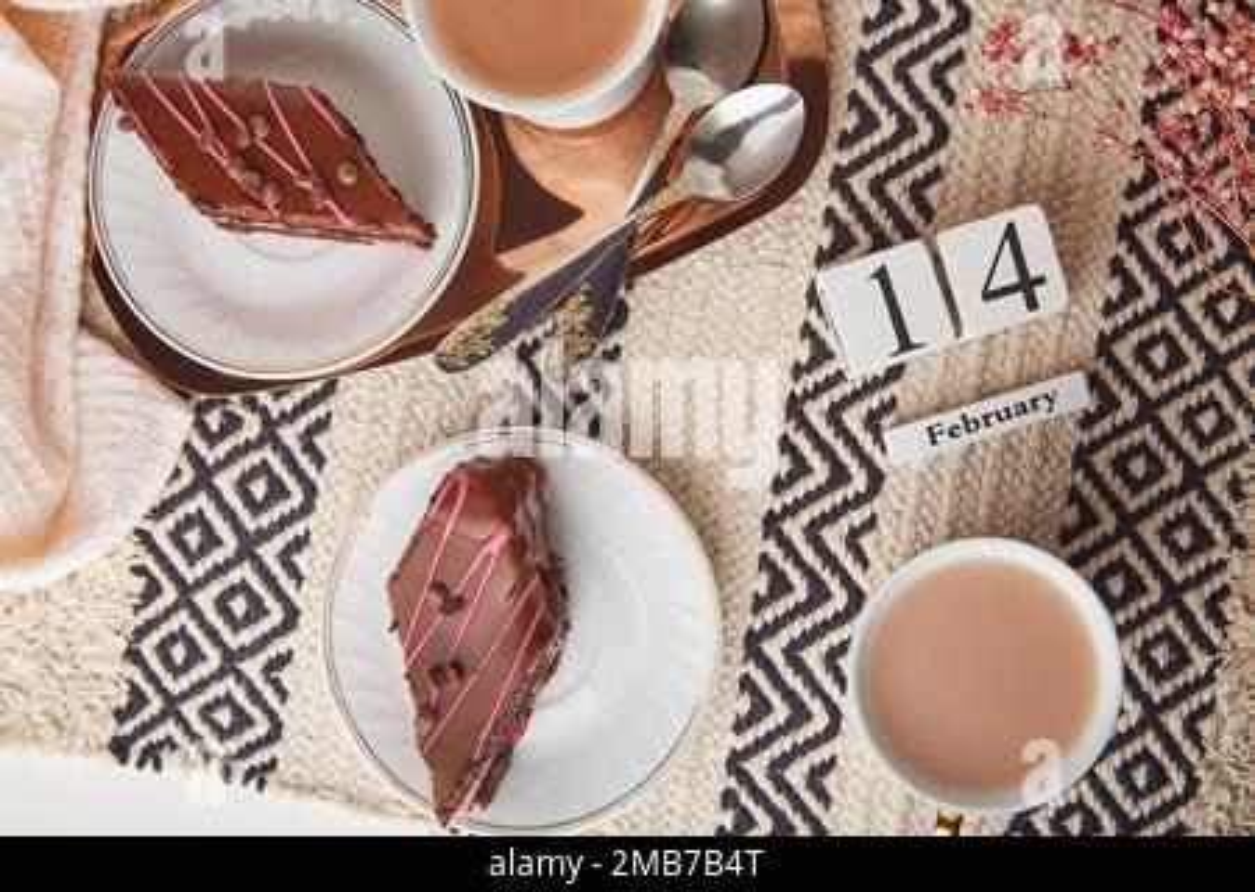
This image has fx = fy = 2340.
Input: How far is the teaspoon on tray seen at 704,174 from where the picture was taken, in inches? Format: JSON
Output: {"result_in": 33.1}
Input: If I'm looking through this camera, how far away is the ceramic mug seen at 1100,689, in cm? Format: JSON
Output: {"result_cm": 81.1}
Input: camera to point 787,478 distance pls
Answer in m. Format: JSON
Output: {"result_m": 0.869}
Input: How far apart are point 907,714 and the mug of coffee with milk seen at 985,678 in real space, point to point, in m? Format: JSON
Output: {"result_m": 0.030}
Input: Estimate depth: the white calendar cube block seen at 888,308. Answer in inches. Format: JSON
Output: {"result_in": 33.3}
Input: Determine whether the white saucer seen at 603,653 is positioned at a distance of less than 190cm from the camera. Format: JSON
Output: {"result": true}
